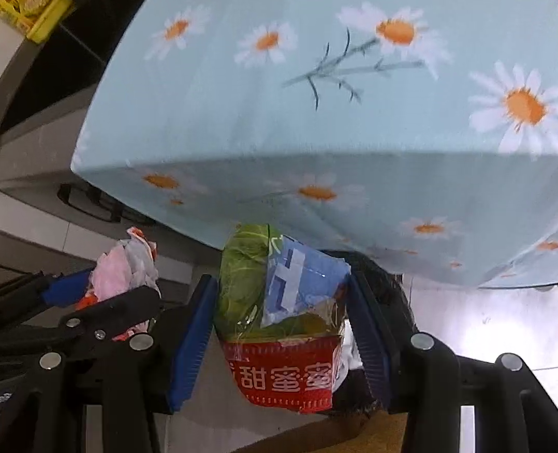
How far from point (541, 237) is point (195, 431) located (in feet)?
3.98

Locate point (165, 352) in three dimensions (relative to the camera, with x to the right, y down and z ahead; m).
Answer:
(-0.029, 0.033, 0.074)

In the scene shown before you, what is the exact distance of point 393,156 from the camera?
0.417 feet

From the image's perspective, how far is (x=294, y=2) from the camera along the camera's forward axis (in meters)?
0.17

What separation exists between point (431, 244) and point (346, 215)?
100 millimetres

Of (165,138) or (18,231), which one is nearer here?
(165,138)

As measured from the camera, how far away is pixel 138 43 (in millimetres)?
230

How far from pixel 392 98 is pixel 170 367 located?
132 mm

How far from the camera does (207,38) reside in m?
0.19

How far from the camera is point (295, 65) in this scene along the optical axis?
0.15 meters

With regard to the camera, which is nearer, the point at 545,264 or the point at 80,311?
the point at 80,311

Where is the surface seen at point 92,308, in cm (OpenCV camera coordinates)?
(-8.8, 4.0, 12.9)

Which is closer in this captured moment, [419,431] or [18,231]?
[419,431]

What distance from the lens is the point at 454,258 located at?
0.30 metres

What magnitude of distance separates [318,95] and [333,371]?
0.12 metres

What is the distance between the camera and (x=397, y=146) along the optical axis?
0.12 metres

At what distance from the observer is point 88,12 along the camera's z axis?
44.2 centimetres

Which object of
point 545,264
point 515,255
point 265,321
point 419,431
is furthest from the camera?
point 545,264

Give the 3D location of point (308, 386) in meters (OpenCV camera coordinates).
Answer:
(0.010, 0.056, 0.100)

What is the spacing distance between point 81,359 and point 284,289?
0.07 meters

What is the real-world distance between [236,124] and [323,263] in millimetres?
85

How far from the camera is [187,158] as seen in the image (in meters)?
0.16

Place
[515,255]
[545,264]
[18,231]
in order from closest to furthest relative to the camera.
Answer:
[515,255], [545,264], [18,231]
